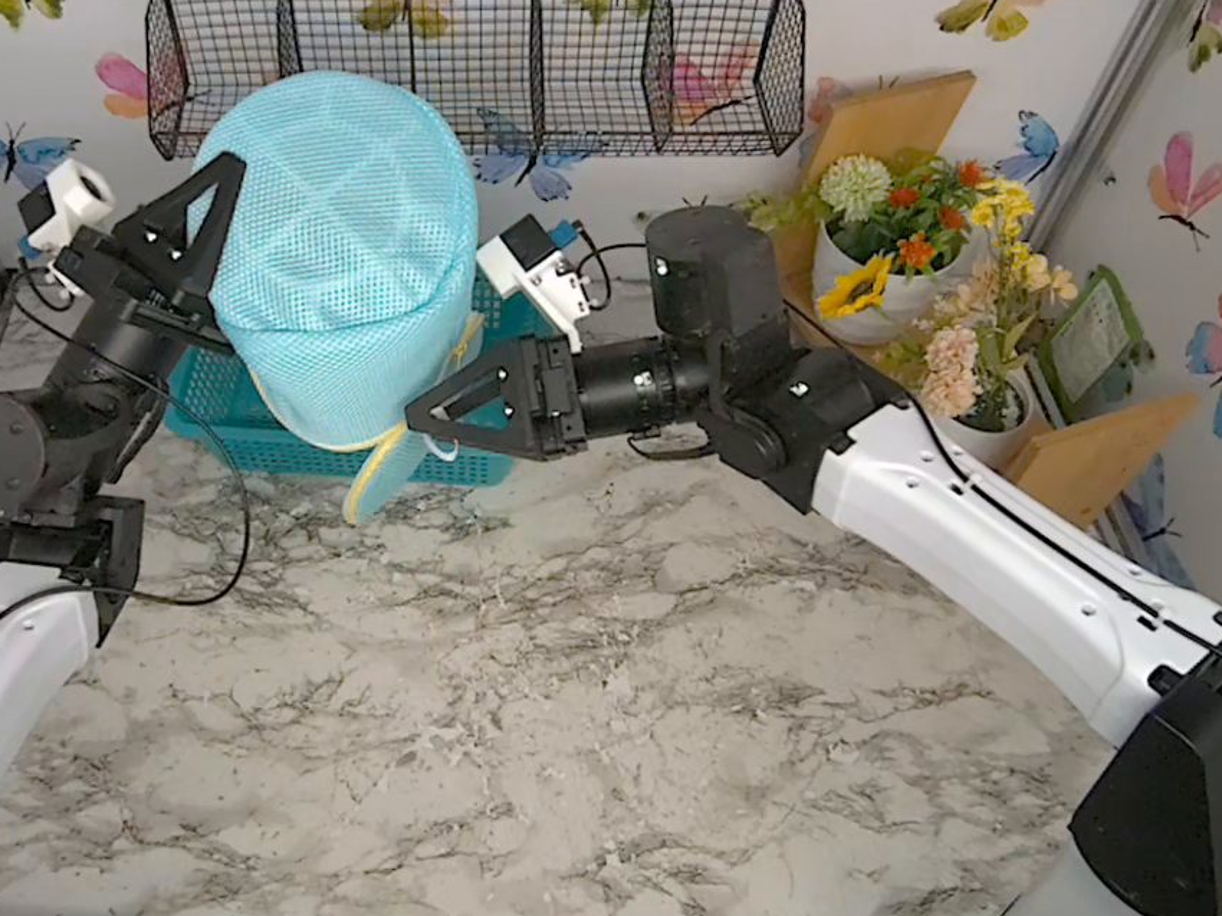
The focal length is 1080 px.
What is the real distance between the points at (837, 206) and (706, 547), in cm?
33.9
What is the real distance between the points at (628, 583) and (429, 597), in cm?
18.4
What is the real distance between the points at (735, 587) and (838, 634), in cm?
9.6
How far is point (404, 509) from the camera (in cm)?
104.2
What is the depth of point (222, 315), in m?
0.59
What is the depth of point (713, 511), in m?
1.04
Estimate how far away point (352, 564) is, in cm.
100.6
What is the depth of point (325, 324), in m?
0.58
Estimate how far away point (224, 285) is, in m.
0.59
